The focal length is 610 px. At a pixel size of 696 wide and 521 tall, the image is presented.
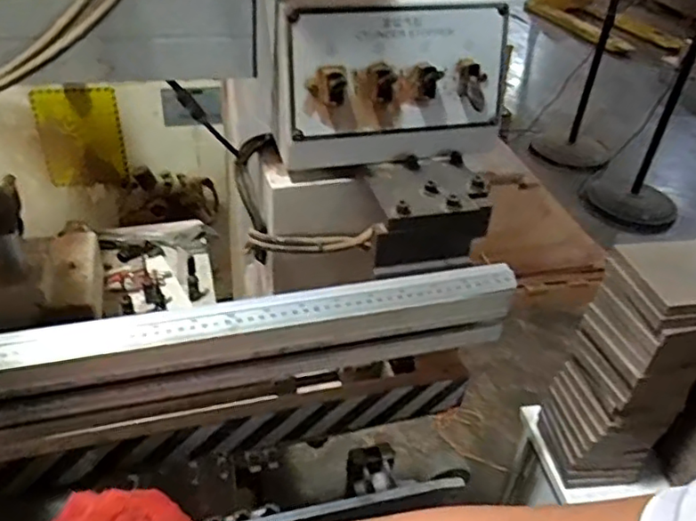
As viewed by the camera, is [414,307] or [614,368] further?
[614,368]

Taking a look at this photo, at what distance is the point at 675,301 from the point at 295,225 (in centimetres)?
37.9

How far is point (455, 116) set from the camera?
0.617 m

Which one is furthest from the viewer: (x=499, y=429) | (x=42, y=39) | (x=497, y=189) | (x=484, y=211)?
(x=497, y=189)

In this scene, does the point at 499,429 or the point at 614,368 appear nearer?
the point at 614,368

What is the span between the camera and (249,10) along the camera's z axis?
1.730 ft

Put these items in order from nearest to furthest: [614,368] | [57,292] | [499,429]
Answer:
[614,368] → [57,292] → [499,429]

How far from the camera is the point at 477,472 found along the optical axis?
5.887 feet

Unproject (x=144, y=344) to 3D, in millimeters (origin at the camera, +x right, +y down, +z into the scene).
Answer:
(-169, 70, 510)

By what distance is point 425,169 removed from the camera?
0.625 meters

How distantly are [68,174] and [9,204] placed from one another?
1.016 meters

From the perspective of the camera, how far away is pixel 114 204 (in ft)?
5.668

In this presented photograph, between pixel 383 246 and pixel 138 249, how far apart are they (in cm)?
66.4

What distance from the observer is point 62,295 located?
30.69 inches

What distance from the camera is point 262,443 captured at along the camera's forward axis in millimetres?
649

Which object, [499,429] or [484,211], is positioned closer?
[484,211]

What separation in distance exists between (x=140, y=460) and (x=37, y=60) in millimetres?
394

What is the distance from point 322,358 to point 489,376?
4.810 ft

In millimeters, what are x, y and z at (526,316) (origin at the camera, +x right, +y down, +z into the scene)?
(613, 192, 2137)

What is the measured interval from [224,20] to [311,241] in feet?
0.778

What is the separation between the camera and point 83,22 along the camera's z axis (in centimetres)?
50.3

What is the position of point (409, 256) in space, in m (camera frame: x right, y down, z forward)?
(0.058, -0.004, 0.582)

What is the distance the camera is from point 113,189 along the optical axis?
1712 millimetres
